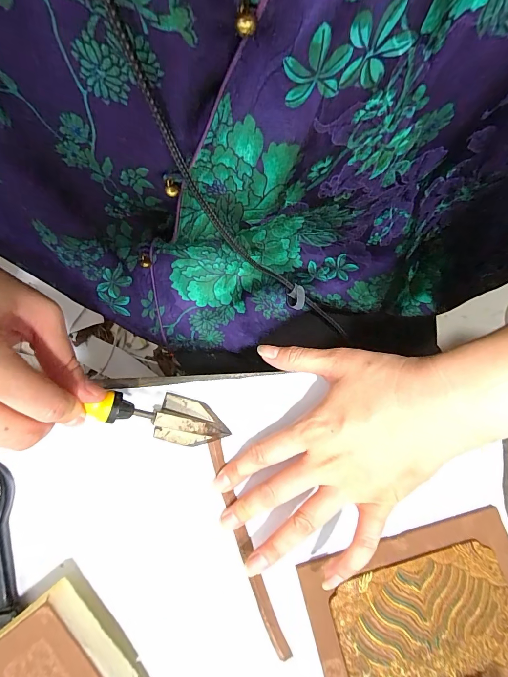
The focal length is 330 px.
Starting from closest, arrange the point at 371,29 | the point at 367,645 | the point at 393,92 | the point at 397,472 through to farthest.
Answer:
the point at 371,29
the point at 393,92
the point at 397,472
the point at 367,645

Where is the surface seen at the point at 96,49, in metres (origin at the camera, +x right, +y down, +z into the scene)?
(-0.071, -0.131, 0.149)

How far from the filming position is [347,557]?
8.12 inches

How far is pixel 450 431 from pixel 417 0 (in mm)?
199

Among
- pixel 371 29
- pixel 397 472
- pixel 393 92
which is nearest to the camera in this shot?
pixel 371 29

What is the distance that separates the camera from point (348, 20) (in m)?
0.138

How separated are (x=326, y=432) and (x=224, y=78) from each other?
0.206 metres

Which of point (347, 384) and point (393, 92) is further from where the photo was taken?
point (347, 384)

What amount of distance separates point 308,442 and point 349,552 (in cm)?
7.0

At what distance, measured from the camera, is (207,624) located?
0.779 ft

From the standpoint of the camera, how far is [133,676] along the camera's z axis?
0.693 ft

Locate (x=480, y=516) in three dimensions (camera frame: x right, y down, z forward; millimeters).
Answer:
(170, 133, 247)

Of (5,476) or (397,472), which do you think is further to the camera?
(5,476)

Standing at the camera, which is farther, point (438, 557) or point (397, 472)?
point (438, 557)

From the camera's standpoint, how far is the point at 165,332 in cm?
30.3

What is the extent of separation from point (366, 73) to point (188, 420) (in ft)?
0.738

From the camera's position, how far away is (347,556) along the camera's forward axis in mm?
206

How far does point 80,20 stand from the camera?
140 mm

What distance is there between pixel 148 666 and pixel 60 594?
3.42 inches

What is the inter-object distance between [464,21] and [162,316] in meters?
0.264

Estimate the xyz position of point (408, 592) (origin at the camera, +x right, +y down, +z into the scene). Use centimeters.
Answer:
(11.0, 18.1, 23.4)

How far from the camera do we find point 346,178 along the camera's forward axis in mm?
214

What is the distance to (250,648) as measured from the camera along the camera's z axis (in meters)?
0.234
